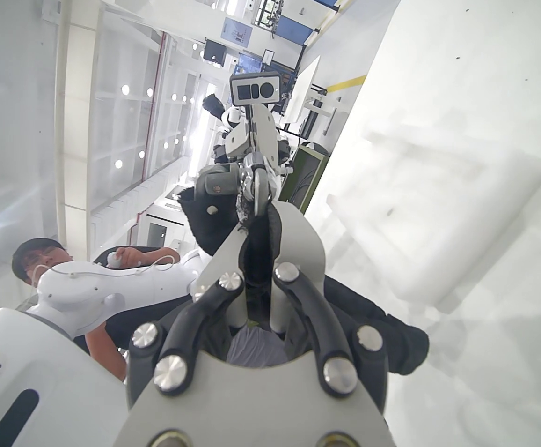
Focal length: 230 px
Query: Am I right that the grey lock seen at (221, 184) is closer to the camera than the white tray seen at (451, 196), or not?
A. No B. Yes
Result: B
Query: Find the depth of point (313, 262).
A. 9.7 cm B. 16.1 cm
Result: A
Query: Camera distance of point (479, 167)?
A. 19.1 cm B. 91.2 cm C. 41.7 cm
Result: A
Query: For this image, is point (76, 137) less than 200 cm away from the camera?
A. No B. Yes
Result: A
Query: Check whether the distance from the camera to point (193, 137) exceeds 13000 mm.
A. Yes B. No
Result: B
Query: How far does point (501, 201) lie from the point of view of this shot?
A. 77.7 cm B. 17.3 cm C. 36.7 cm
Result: B
